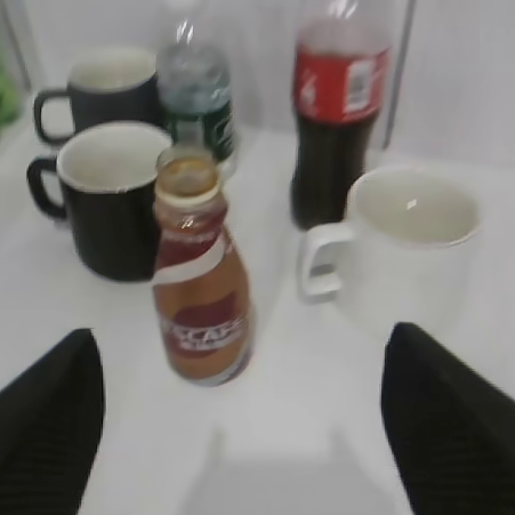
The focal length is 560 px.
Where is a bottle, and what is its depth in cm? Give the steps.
Location: (199, 282)
Opposite edges: (156, 272), (240, 258)
Span in pixels = √((240 - 156)² + (272 - 258)²) = 85 px
Actual span ≈ 4.0 cm
Depth = focal length × actual span / span in pixels = 560 × 4.0 / 85 = 26.4 cm
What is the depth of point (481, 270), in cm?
35.7
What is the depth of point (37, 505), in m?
0.080
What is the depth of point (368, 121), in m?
0.350
